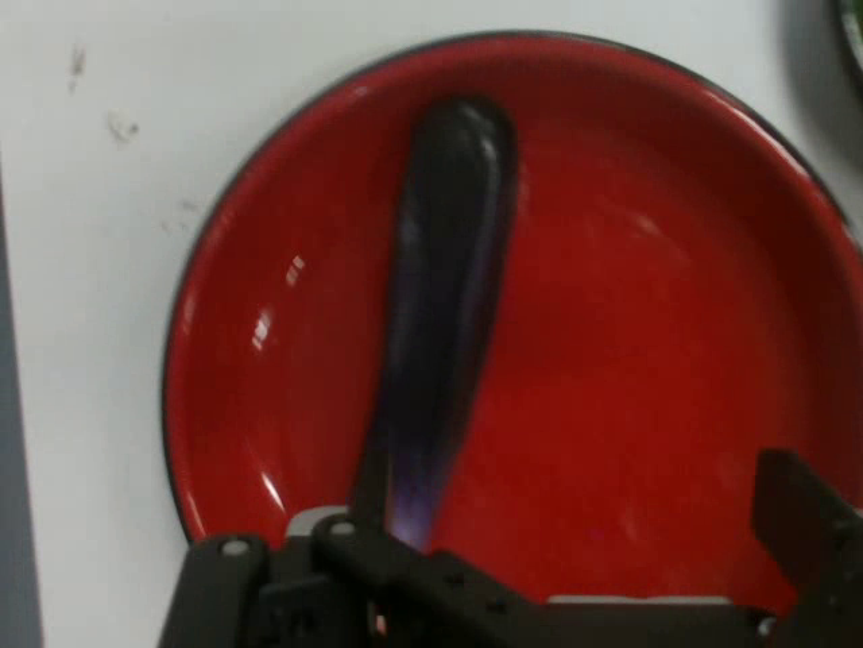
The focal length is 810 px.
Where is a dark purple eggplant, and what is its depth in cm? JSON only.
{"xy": [438, 311], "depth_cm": 29.4}
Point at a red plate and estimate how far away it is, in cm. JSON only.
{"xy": [647, 351], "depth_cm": 31.1}
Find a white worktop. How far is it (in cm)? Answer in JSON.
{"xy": [95, 270], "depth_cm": 32.6}
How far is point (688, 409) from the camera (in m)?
0.309
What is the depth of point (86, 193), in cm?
32.7
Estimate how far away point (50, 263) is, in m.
0.328
